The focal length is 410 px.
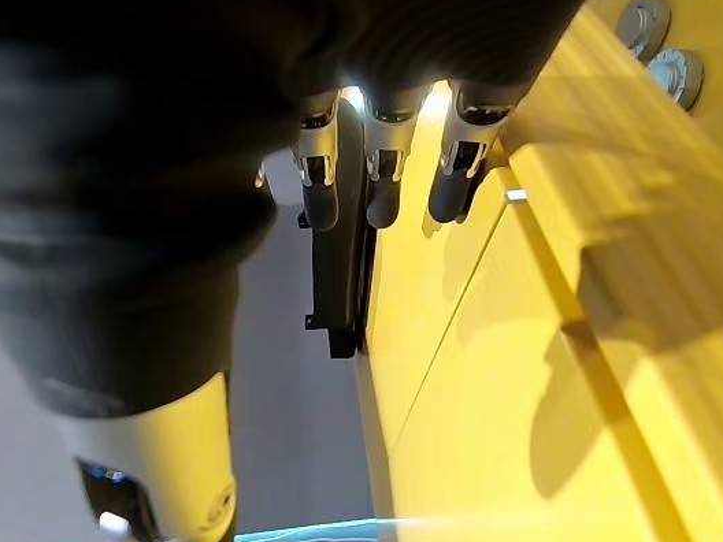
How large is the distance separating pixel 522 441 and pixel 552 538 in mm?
34

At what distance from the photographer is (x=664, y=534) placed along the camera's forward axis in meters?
0.10

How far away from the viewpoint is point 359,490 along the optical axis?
0.71m

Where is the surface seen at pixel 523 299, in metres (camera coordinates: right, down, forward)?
(0.052, 0.009, 0.135)

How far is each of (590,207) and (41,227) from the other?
0.463 feet

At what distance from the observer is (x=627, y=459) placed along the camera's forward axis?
0.343 feet

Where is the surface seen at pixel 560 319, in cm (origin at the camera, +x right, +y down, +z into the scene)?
(5.6, 1.4, 11.7)

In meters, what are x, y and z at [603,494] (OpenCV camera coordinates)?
(0.066, 0.062, 0.113)

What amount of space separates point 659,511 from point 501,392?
6.3 cm

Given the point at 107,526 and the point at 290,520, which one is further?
the point at 290,520

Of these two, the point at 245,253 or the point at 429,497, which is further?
the point at 429,497

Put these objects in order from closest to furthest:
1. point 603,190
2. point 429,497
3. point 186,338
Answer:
1. point 186,338
2. point 603,190
3. point 429,497

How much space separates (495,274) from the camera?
15.2 centimetres

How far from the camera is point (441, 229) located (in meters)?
0.20

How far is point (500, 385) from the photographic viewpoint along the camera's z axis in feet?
0.52

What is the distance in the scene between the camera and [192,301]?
0.203ft

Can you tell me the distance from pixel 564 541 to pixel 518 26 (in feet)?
0.49

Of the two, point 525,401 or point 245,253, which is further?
point 525,401

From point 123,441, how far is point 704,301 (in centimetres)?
15.2

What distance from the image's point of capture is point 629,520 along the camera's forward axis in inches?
4.12

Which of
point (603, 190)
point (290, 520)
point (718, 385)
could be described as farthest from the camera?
point (290, 520)

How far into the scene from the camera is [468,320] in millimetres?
178
